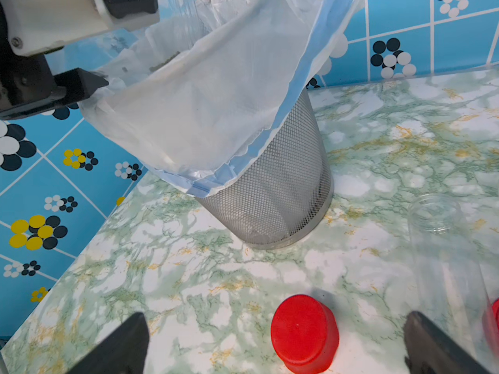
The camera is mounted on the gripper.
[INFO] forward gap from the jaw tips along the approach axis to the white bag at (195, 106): 14.1 centimetres.
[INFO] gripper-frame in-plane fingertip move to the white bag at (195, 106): 5.8 centimetres left and 4.2 centimetres up.
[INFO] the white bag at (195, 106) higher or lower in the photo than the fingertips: Higher.
